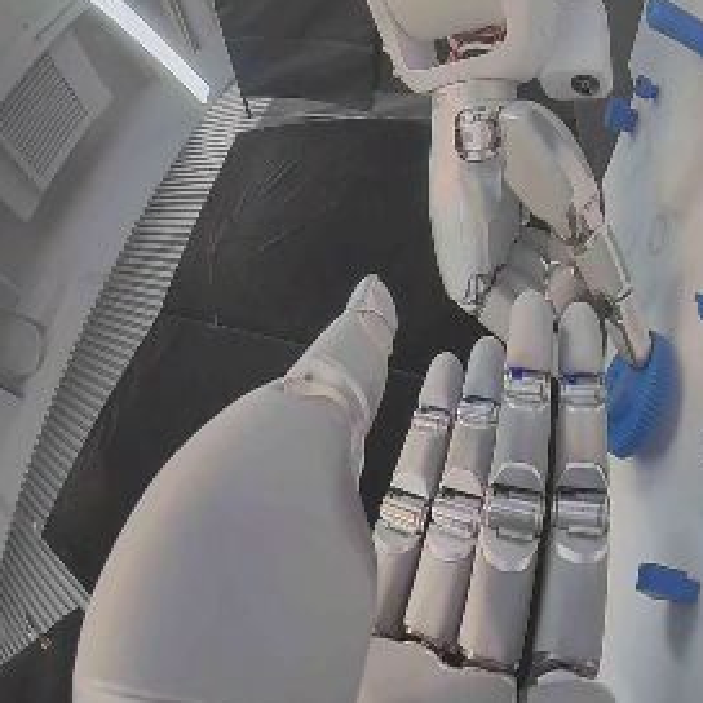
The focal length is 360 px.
**Question:** Looking at this photo, what's the depth of the gear?
**Answer:** around 0.167 m

